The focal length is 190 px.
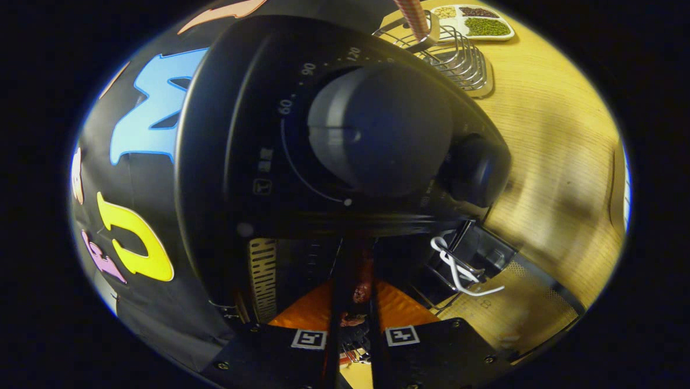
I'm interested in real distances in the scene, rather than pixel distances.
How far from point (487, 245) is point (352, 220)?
10.1 centimetres

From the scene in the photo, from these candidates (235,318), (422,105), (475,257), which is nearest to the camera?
(422,105)

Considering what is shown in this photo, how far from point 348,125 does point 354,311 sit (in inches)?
4.29

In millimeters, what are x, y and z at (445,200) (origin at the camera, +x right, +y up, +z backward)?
(46, -3, -77)

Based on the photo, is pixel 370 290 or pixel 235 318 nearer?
pixel 235 318

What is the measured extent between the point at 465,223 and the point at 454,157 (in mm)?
68

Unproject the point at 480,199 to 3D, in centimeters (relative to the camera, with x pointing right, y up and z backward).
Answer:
(5.9, -0.2, -6.6)

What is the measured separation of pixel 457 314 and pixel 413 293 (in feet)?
0.22

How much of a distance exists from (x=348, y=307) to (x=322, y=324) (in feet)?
0.08

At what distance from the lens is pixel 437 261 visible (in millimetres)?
103

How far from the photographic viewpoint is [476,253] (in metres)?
0.10

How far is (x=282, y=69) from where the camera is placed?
32mm

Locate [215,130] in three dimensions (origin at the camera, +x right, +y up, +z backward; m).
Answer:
(-0.029, 0.017, -0.032)

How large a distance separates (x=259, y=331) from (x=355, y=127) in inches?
3.57

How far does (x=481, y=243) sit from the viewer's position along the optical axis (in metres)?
0.10

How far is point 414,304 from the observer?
80 millimetres

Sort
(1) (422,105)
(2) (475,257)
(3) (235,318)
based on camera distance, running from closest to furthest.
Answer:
(1) (422,105) → (3) (235,318) → (2) (475,257)

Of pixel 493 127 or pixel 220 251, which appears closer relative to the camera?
pixel 220 251

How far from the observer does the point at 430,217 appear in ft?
0.26

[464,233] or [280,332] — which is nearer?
[280,332]

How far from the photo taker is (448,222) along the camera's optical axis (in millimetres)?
91

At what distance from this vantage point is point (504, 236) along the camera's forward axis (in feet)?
0.36

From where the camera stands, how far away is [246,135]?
3.6 cm
